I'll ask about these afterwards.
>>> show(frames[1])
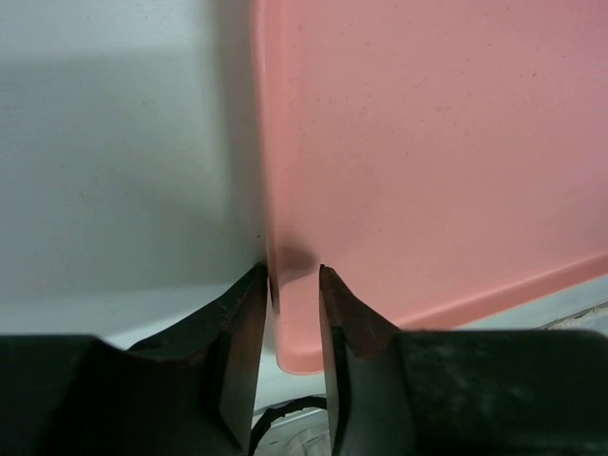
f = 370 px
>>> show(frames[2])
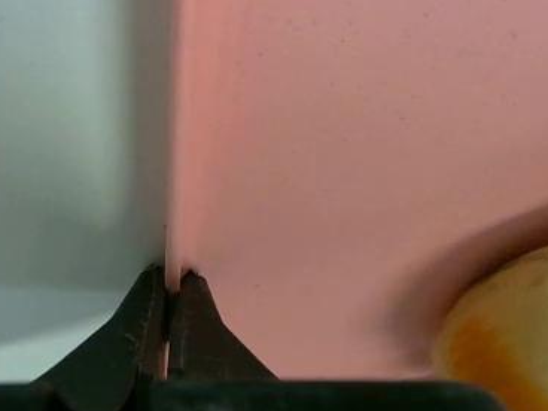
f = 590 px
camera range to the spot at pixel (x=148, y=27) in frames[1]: 8.1 centimetres
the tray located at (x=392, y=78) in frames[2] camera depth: 12.9 centimetres
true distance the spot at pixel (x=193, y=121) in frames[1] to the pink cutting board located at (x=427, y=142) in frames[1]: 7.9 centimetres
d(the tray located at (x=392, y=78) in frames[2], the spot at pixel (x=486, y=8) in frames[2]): 2.2 centimetres
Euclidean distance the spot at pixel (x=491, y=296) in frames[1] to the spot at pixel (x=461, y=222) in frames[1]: 9.5 centimetres
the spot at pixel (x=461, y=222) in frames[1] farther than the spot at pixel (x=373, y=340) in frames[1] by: 9.5 centimetres
